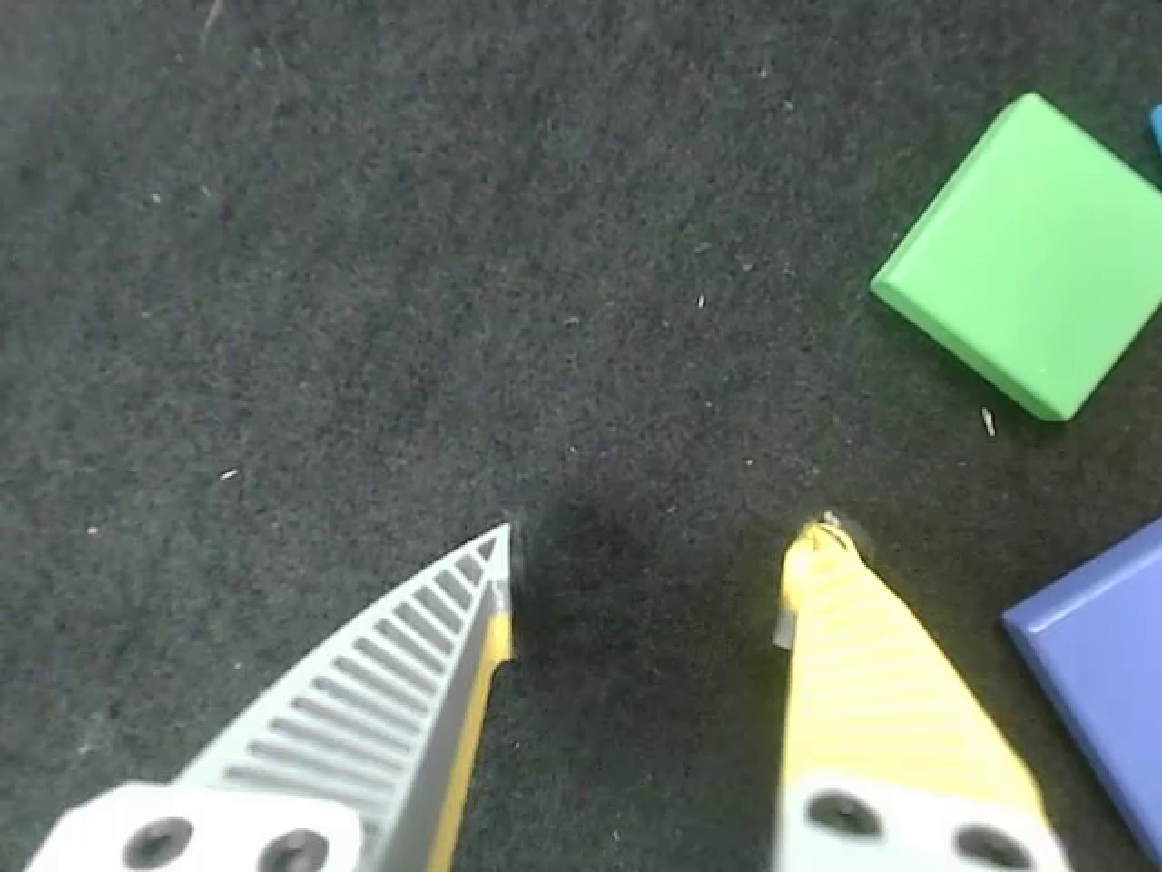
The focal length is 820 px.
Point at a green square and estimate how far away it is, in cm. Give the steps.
Position in the image: (1030, 264)
Opposite edges: (963, 361), (1117, 159)
Span in pixels = sqrt((1117 - 963)**2 + (361 - 159)**2) = 254 px
Physical span ~ 3.5 cm
Distance from the camera = focal length * physical span / span in pixels = 820 * 3.5 / 254 = 11.3 cm
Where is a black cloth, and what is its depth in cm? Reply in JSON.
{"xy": [442, 267], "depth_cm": 13.0}
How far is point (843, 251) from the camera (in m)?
0.129
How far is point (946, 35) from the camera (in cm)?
12.8
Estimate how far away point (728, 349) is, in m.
0.130
